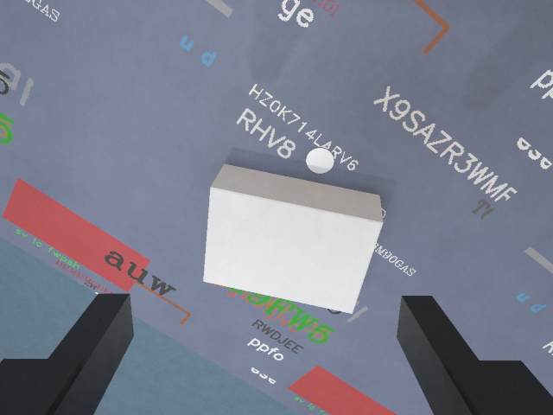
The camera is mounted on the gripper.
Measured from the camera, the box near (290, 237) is 27 cm away.
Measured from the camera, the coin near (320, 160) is 28 cm away.
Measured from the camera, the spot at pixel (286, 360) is 38 cm away.
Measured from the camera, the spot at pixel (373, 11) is 23 cm away.
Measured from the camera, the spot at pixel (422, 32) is 23 cm away.
